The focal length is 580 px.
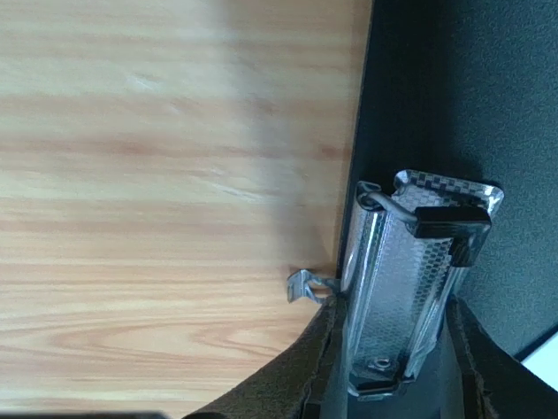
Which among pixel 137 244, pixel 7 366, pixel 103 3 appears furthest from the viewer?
pixel 7 366

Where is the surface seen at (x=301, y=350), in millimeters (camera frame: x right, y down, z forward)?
(4, 25, 103)

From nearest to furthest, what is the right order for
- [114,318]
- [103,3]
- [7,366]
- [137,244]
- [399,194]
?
[103,3] → [399,194] → [137,244] → [114,318] → [7,366]

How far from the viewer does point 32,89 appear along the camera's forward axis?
111 mm

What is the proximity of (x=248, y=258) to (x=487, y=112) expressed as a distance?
71 millimetres

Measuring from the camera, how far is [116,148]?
0.398ft

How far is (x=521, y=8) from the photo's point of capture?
0.087m

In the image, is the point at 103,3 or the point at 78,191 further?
the point at 78,191

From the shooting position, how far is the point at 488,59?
0.095m

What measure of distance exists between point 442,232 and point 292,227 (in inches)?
1.38

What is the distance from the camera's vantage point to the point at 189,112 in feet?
0.366

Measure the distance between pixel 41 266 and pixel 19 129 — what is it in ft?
0.160

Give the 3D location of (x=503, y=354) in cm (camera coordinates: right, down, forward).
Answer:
(4.0, 2.6, 9.7)

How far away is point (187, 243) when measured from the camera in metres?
0.145

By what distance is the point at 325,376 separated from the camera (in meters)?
0.092

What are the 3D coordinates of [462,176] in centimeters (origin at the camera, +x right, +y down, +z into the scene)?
(3.9, -0.7, 11.9)

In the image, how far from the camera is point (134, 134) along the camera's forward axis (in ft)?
0.386

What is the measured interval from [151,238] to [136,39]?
2.22 inches

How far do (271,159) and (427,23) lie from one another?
4.3cm

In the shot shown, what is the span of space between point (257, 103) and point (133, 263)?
0.065 meters

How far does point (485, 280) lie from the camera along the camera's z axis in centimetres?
14.8

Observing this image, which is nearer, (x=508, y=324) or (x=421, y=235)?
(x=421, y=235)

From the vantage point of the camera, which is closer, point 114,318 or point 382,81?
point 382,81
